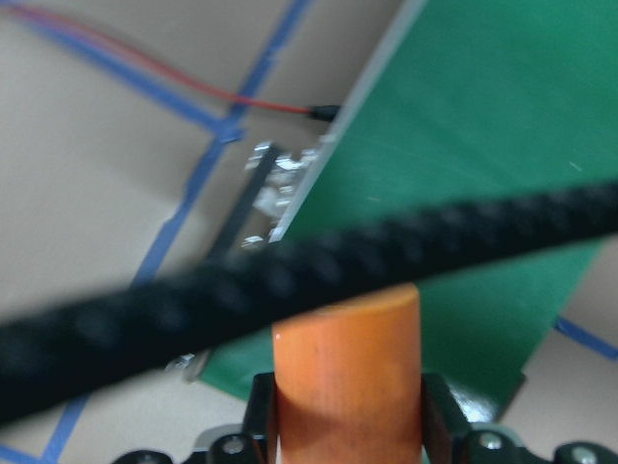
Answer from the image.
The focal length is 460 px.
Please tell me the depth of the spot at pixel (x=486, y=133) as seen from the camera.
Roughly 220 millimetres from the viewpoint.
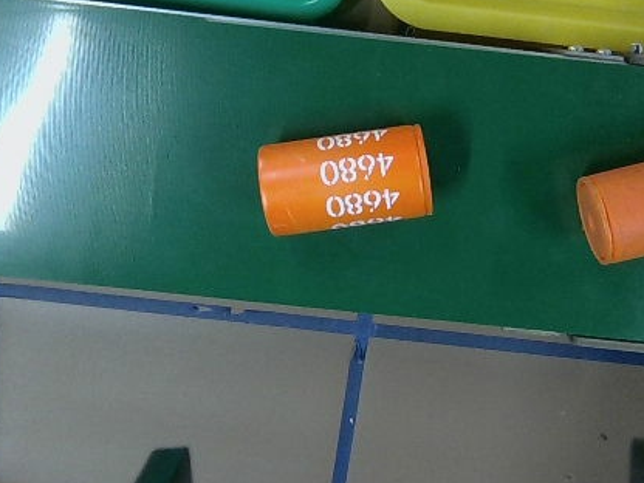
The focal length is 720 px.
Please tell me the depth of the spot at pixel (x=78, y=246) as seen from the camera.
Roughly 395 millimetres from the viewpoint.
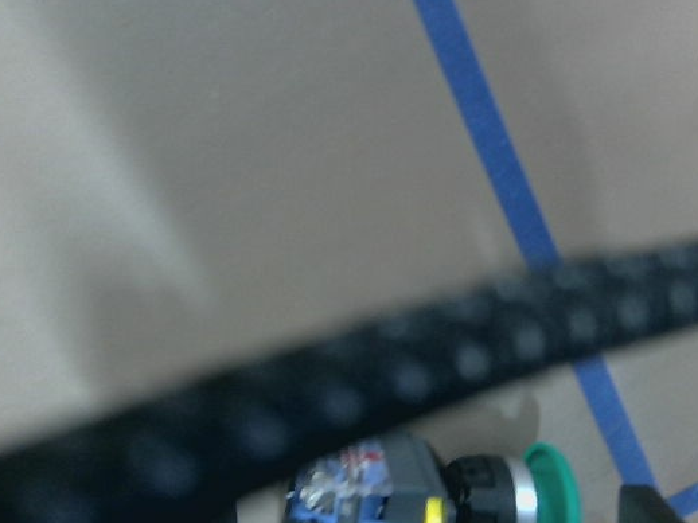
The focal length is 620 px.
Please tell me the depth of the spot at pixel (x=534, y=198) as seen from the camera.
Roughly 177 millimetres from the viewpoint.
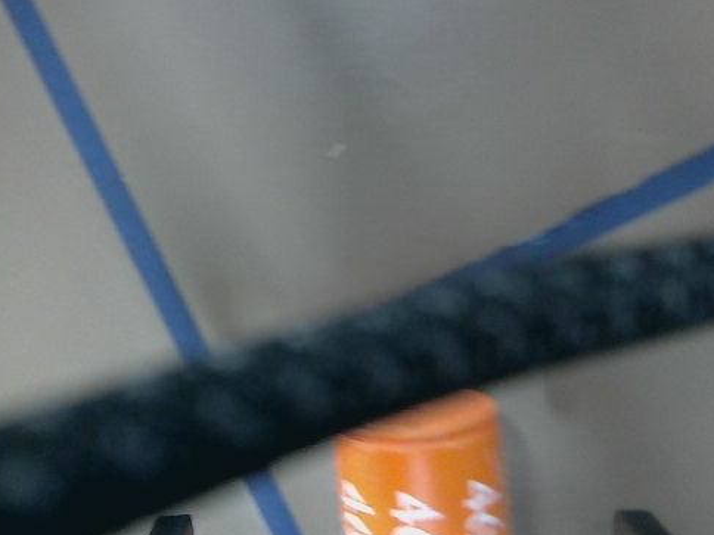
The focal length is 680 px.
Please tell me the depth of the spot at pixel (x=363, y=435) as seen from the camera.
Roughly 177 millimetres from the viewpoint.
